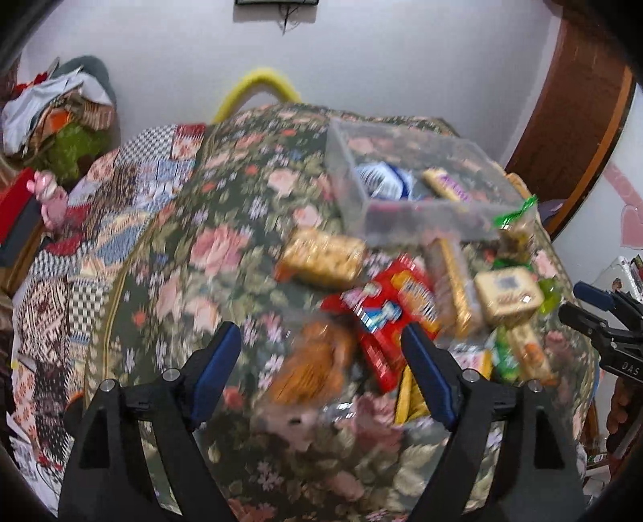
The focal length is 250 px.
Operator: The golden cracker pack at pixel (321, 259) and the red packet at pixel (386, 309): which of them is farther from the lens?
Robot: The golden cracker pack
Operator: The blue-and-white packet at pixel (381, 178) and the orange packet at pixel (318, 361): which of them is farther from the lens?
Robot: The blue-and-white packet
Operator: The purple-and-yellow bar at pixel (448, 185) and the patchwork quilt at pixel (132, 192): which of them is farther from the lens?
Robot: The patchwork quilt
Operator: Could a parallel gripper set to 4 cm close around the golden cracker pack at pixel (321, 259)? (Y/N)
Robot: N
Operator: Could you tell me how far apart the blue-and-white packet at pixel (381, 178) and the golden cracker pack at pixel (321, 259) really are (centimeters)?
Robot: 12 cm
